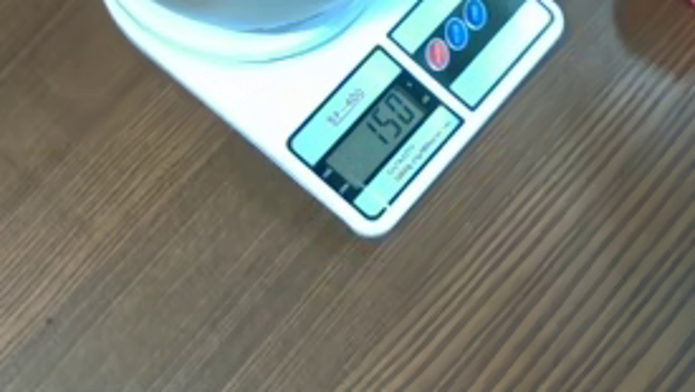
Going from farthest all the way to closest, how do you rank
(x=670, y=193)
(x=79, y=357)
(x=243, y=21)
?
(x=670, y=193), (x=79, y=357), (x=243, y=21)

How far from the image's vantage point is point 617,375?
14.74 inches

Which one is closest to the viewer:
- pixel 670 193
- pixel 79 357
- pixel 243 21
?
pixel 243 21

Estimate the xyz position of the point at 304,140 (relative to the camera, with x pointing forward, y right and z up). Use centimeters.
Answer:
(38.3, -1.9, 2.5)

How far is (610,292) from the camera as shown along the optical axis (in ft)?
1.267

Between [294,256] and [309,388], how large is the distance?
0.062 metres

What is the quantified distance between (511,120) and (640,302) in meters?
0.109

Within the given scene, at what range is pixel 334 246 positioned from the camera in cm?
39.2

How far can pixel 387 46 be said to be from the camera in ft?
1.303

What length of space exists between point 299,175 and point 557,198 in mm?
126

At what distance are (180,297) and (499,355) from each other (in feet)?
0.496

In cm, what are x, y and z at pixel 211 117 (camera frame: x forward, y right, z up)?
(41.0, -6.6, 3.7)

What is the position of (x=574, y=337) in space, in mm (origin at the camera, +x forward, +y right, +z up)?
(379, 108, -67)

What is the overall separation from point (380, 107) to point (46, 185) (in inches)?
6.42

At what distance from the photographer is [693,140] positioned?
409mm

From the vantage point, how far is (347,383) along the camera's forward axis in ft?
1.223

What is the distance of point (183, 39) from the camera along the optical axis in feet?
1.250

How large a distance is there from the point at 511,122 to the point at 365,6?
0.091m

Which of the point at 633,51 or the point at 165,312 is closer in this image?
the point at 165,312

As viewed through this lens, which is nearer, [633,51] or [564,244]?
[564,244]

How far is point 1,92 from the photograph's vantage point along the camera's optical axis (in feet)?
1.356

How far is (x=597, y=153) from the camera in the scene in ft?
1.334

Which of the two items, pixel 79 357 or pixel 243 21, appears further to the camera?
pixel 79 357
